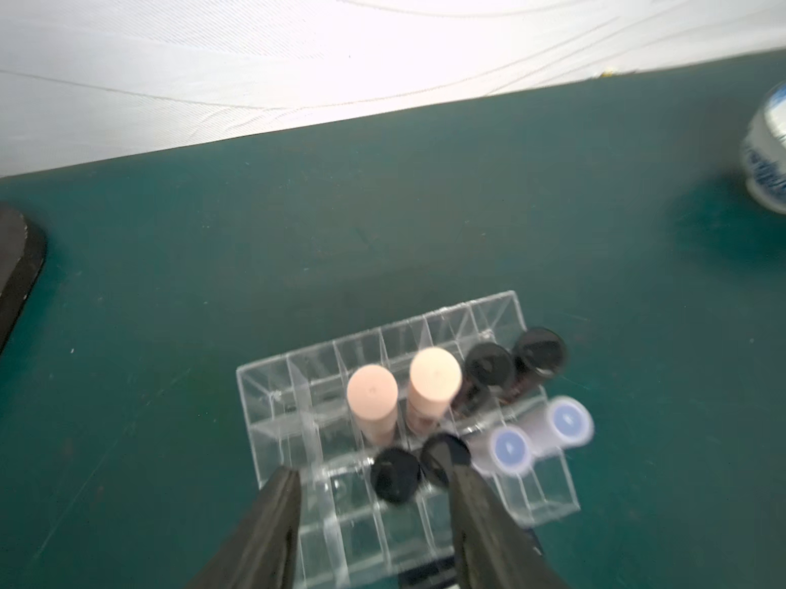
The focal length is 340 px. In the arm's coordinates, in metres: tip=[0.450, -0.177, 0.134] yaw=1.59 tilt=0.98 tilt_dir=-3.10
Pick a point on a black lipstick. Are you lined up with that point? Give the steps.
Black lipstick: at (395, 476)
Where the gripper would land if lowered vertically: (381, 489)
Error right in the picture: about 0.006 m
Error up in the picture: about 0.004 m
Picture right, in the arm's axes = (cos(yaw), sin(yaw)) = (cos(1.59), sin(1.59)) = (-0.019, 1.000)
Picture up, in the arm's axes = (-sin(yaw), cos(yaw)) = (-1.000, -0.019)
Move = error right * picture right + error up * picture up = 0.006 * (-0.019, 1.000) + 0.004 * (-1.000, -0.019) = (-0.004, 0.006) m
Target = tip + move = (0.450, -0.177) + (-0.004, 0.006) = (0.446, -0.171) m
Length of the move = sqrt((-0.004)^2 + 0.006^2) = 0.007 m
Lined up (within 0.02 m)? 0.007 < 0.02, so yes
